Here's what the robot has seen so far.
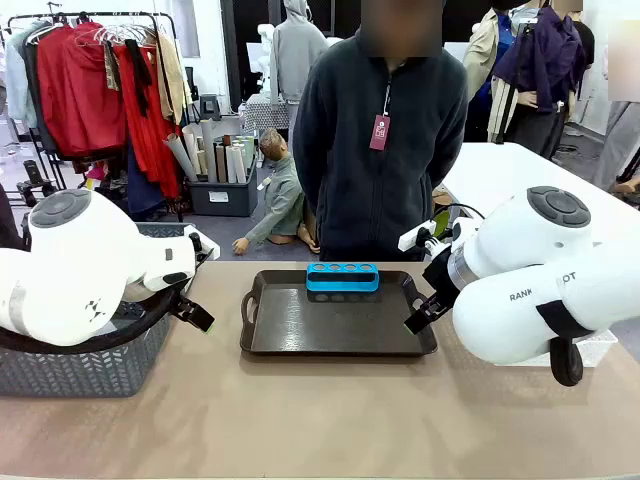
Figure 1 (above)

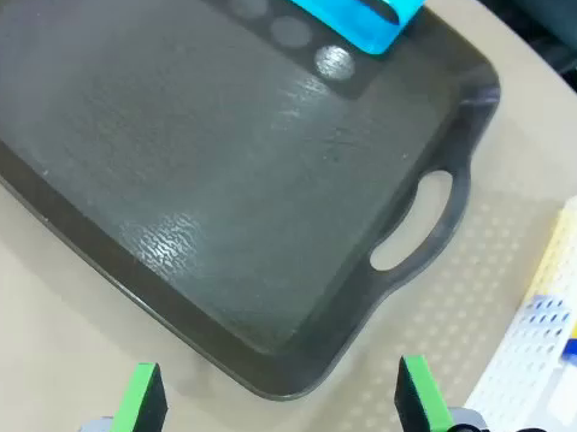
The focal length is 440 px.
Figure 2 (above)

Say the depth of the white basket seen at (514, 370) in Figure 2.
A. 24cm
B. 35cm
A
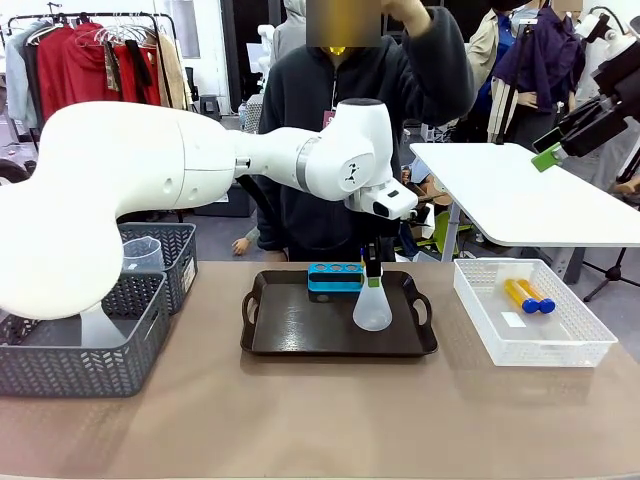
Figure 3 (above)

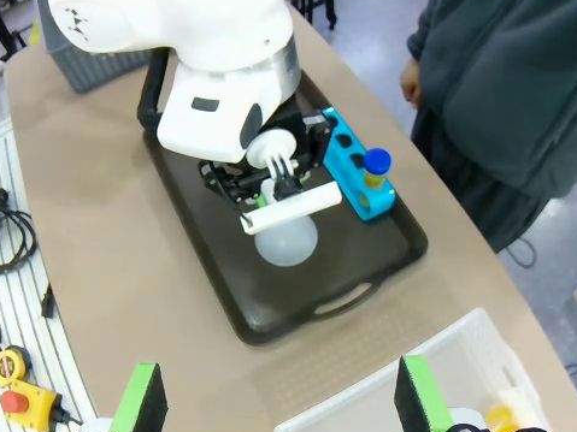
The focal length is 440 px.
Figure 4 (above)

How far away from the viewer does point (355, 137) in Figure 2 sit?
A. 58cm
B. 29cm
B
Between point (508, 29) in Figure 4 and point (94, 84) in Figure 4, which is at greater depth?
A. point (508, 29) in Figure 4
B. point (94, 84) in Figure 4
B
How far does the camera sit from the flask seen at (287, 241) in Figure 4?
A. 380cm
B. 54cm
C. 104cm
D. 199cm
B
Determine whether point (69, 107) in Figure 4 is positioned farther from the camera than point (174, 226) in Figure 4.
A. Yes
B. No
A
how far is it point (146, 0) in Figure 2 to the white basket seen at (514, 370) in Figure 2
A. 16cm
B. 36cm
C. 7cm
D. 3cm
B
